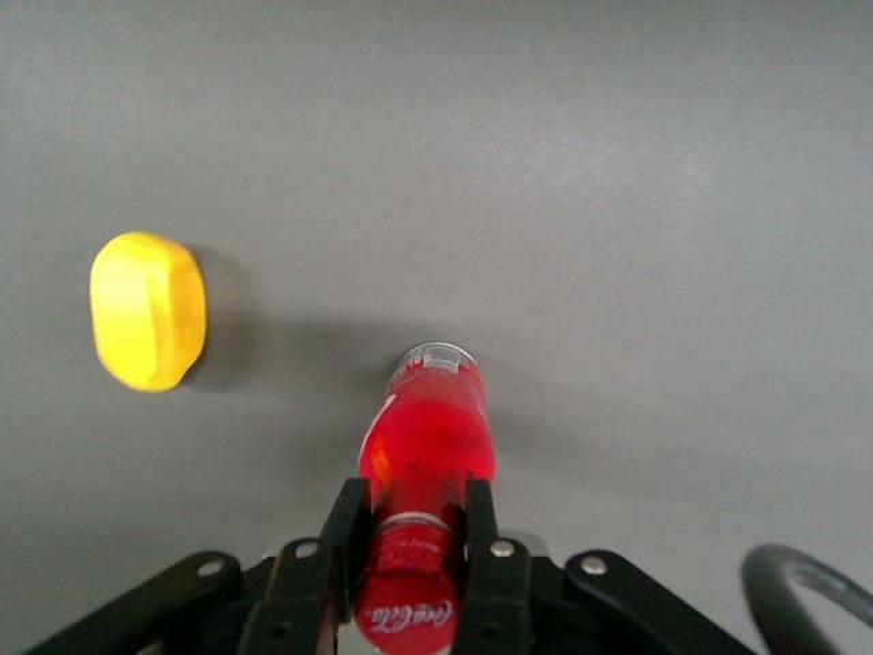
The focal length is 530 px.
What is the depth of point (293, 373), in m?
0.292
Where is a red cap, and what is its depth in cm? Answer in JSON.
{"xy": [407, 597], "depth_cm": 11.2}
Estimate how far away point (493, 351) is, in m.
0.289
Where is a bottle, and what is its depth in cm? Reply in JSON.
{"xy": [428, 442], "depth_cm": 16.5}
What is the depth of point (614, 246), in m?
0.277
